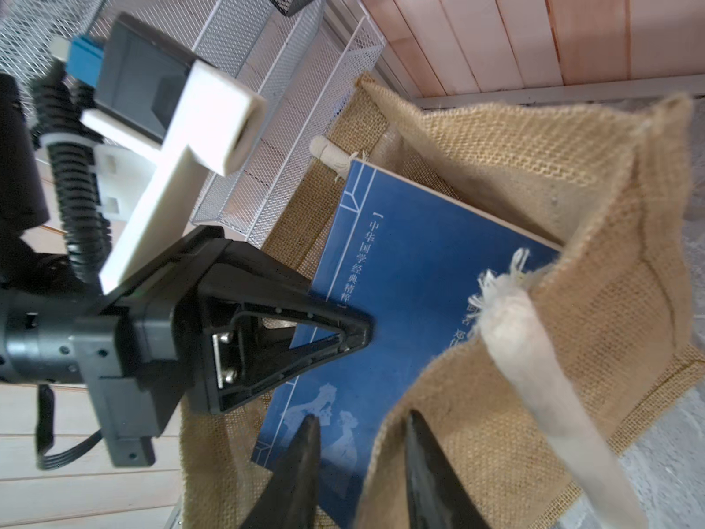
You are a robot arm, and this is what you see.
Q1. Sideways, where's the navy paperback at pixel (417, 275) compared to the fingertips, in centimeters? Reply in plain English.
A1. Roughly 2.2 cm to the right.

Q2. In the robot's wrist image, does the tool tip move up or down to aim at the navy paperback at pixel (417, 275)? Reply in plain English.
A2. That's a move up.

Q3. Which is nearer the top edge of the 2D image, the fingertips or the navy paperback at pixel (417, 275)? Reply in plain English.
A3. The navy paperback at pixel (417, 275) is nearer the top of the 2D image than the fingertips.

